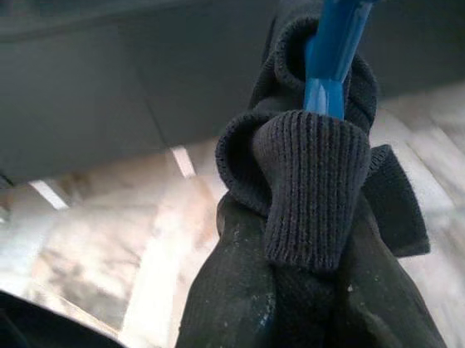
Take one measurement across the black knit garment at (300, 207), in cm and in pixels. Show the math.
Actual span ≈ 2.8 cm
Endpoints: (291, 265), (317, 114)
Span in pixels = sqrt((317 - 291)^2 + (265 - 114)^2) = 153 px
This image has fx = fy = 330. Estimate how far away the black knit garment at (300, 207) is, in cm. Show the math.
Depth = focal length * actual span / span in pixels = 330 * 2.8 / 153 = 6.0 cm
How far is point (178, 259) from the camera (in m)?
0.845
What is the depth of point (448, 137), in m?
1.009
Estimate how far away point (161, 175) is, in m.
1.017
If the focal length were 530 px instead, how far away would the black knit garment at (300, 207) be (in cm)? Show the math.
Depth = focal length * actual span / span in pixels = 530 * 2.8 / 153 = 9.7 cm
